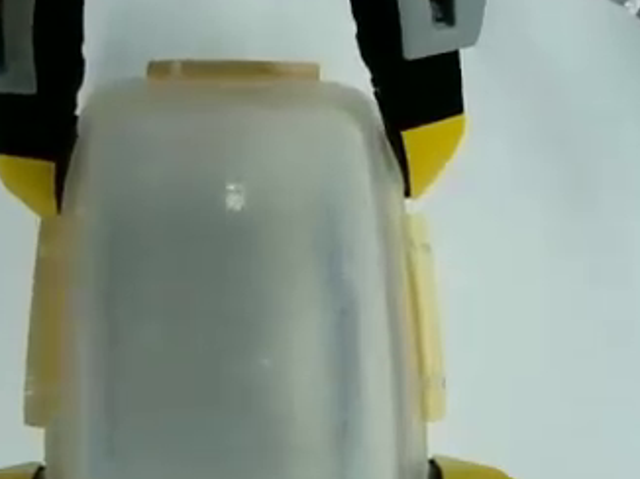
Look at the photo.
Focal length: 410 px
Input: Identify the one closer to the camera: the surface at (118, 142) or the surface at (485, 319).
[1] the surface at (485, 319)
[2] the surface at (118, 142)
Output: 2
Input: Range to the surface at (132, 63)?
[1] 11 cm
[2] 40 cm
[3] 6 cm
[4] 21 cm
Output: 4
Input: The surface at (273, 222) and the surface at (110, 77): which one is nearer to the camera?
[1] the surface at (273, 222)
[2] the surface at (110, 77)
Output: 1
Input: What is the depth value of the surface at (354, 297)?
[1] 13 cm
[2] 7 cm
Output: 1
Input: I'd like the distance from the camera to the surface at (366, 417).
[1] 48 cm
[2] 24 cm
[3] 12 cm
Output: 3
